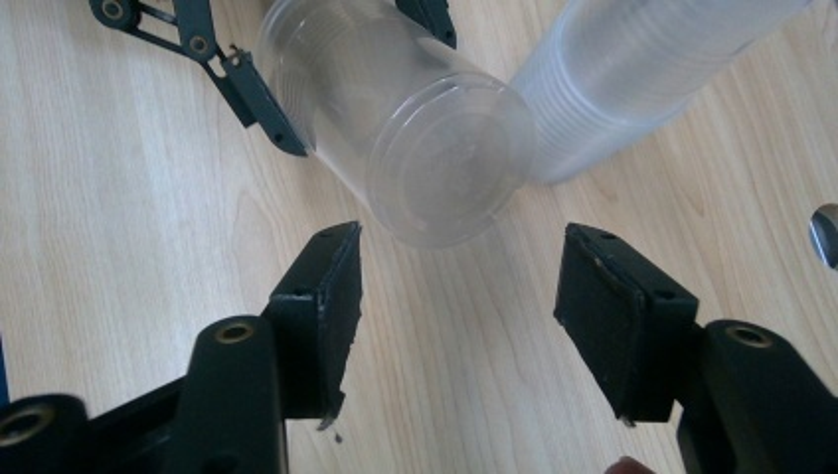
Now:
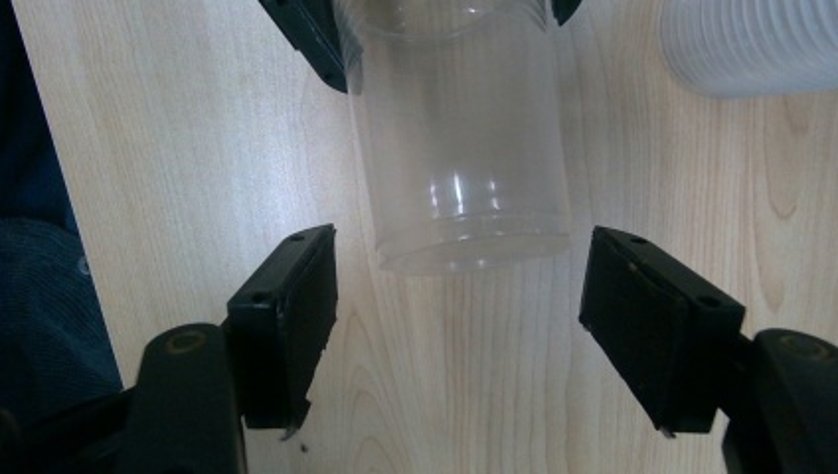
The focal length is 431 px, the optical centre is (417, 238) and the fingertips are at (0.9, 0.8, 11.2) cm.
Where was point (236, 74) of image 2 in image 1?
[176, 222]
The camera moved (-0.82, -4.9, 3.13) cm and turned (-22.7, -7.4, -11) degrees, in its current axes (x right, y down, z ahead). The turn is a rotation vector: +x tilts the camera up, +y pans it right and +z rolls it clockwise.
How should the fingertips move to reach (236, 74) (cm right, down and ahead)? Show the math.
In image 1: (176, 222)
Lens distortion: small
Corrected for the turn = (176, 222) rotated by (22.7, 7.4, 11) degrees = (246, 1)
Parallax in y = 1 - 74 = -73 px
Pixels from centre = 1 - 238 = -237 px
Depth = (focal length * move down - pixels from centre * move ahead) / parallax = (431 * (-4.9) - (-237) * 3.13) / (-73) = (-2111.9 - (-741.81)) / (-73) = -1370.09 / (-73) = 18.8 cm
Right of the camera = (x - centre x) * depth / focal length = (236 - 417) * 18.8 / 431 = -7.9 cm
Down from the camera = (y - centre y) * depth / focal length = (74 - 238) * 18.8 / 431 = -7.2 cm
Offset = (right, down, depth) - fingertips = (-7.9, -7.2, 18.8) - (0.9, 0.8, 11.2) = (-8.8, -8.0, 7.6) cm
Would the fingertips close on that exact spot? no
